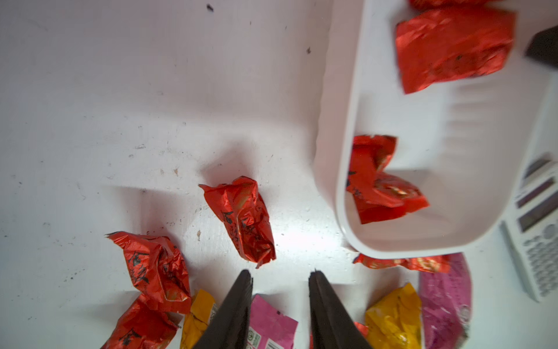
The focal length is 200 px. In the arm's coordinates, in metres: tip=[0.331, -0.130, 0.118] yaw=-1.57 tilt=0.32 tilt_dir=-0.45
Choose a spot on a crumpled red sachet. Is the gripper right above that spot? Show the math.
Crumpled red sachet: pixel (241, 220)
Where the gripper would land: (265, 212)
Offset right in the picture: about -0.021 m
Offset up in the picture: about 0.000 m
Picture right, in the arm's axes = (cos(yaw), sin(yaw)) = (cos(-1.57), sin(-1.57)) = (0.001, -1.000)
Picture up, in the arm's axes = (-sin(yaw), cos(yaw)) = (1.000, 0.001)
Move = offset right * picture right + offset up * picture up = -0.021 * (0.001, -1.000) + 0.000 * (1.000, 0.001) = (0.000, 0.021) m
Target = tip + move = (0.331, -0.130) + (0.000, 0.021) = (0.331, -0.109) m
Length of the move = sqrt(0.000^2 + 0.021^2) = 0.021 m
Lined up (within 0.02 m)? 0.021 >= 0.02, so no
